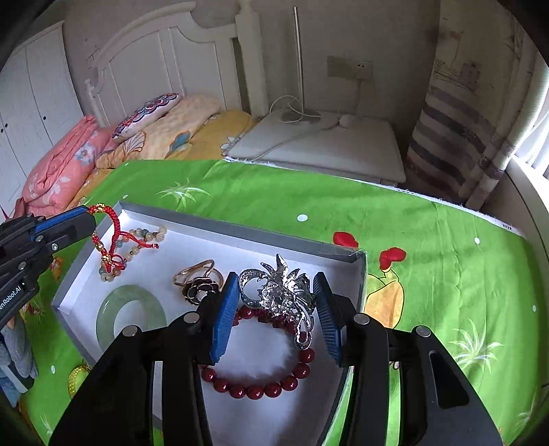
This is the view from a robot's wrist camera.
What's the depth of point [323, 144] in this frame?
58.4 centimeters

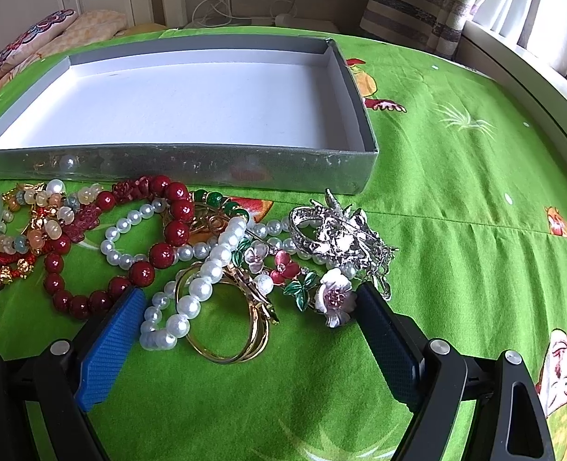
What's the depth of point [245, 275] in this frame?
10.7 centimeters

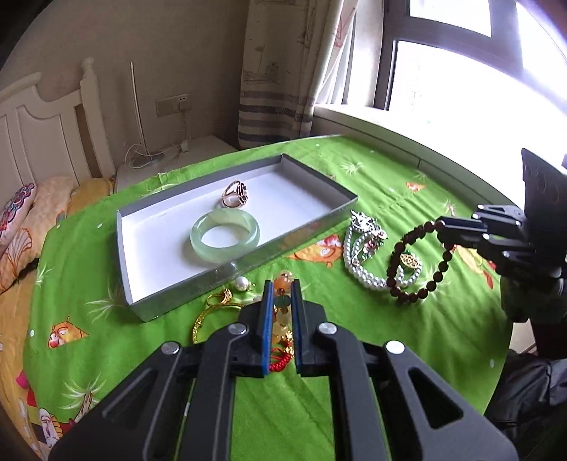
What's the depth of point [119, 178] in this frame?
68.2 centimeters

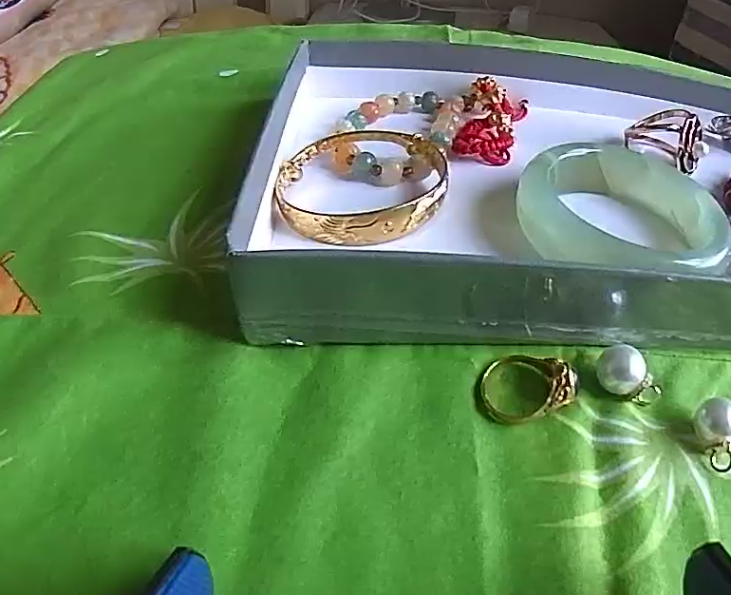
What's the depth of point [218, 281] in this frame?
18.1 centimeters

